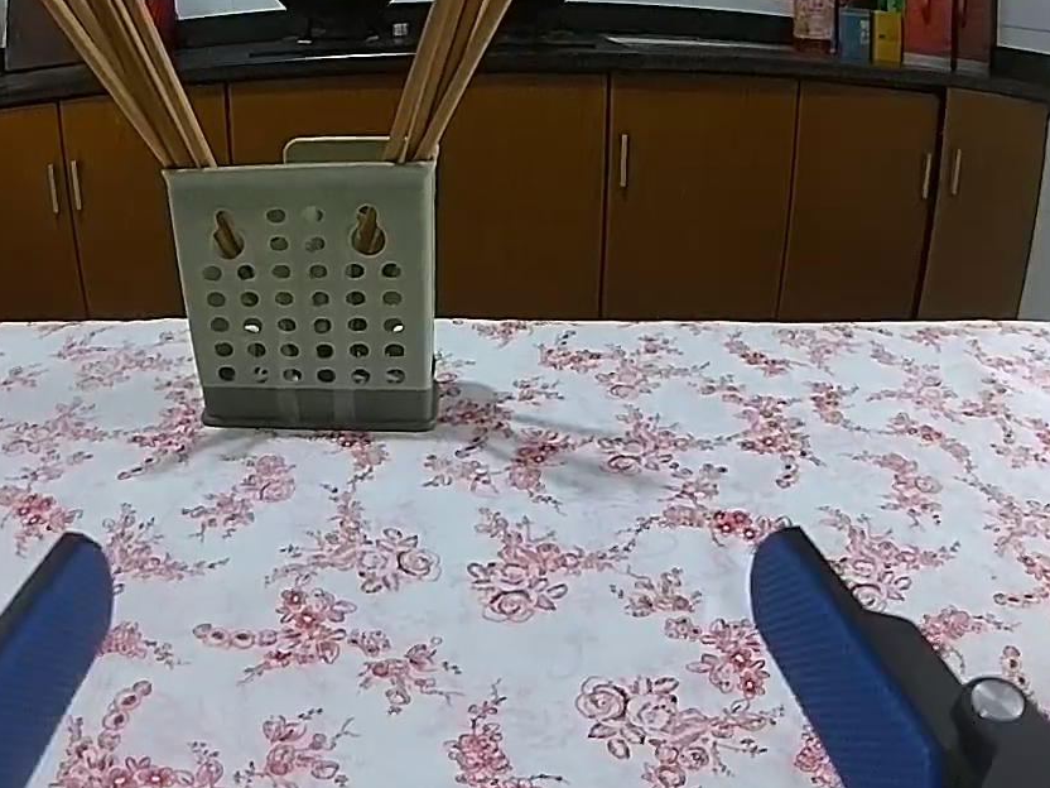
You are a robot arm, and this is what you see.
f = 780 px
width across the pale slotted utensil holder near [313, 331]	126 mm
